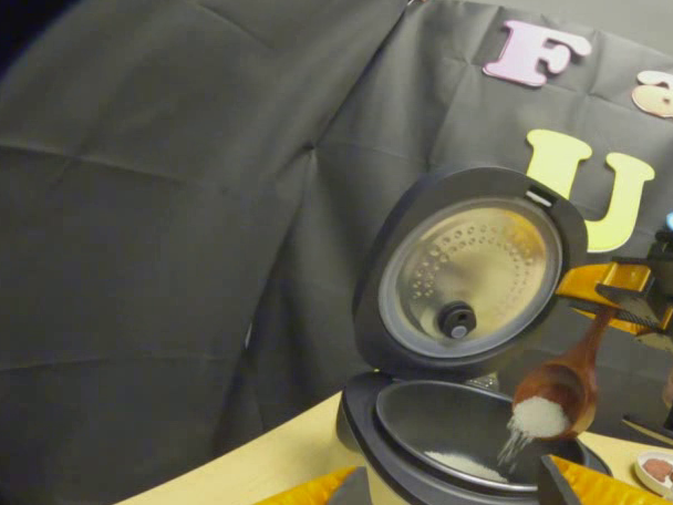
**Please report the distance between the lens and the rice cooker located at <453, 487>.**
Approx. 18.0 centimeters

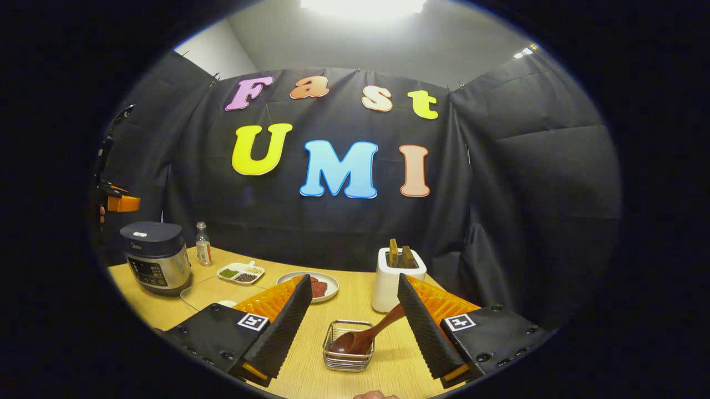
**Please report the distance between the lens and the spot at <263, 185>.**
Approx. 75.1 centimeters

